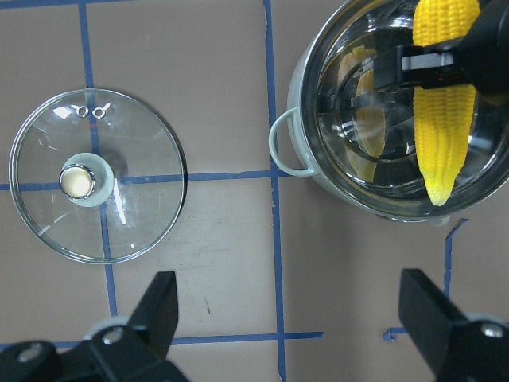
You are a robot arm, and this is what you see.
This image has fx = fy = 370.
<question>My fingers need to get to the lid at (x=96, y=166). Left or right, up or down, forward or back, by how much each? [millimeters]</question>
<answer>Left: 221 millimeters, up: 4 millimeters and forward: 301 millimeters</answer>
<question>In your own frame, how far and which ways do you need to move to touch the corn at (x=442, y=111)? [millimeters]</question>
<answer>Right: 133 millimeters, up: 71 millimeters and forward: 164 millimeters</answer>
